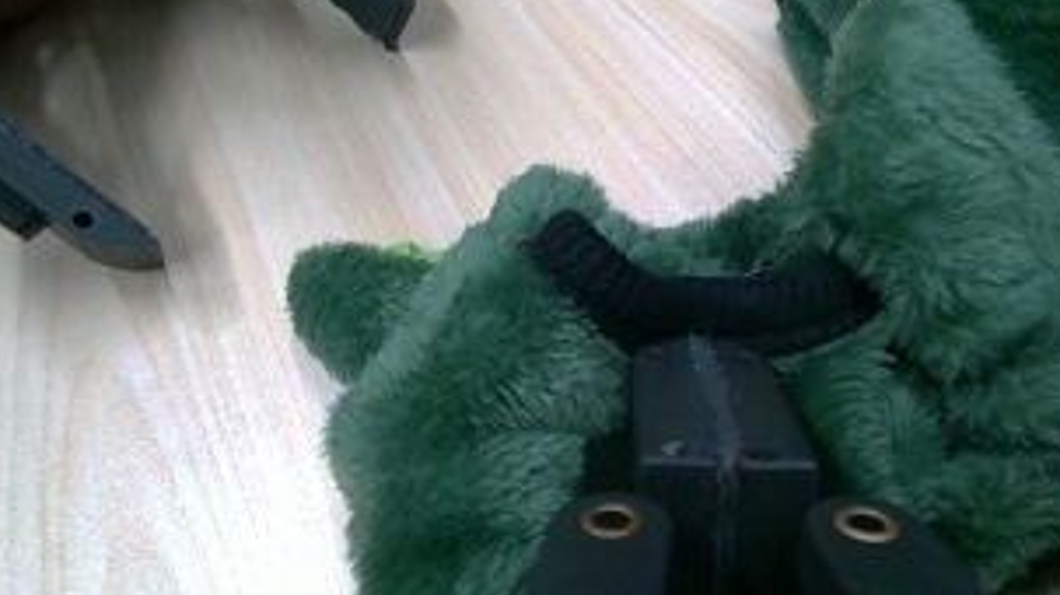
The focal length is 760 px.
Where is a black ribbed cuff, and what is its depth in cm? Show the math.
Position in the image: (701, 295)
Edges: (542, 271), (859, 326)
Size in the image = √((859 - 542)² + (326 - 271)²) = 322 px
True size ≈ 4.1 cm
Depth = focal length × true size / size in the image = 760 × 4.1 / 322 = 9.7 cm
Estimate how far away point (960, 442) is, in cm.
8.6
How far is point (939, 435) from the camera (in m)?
0.084
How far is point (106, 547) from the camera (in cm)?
13.0
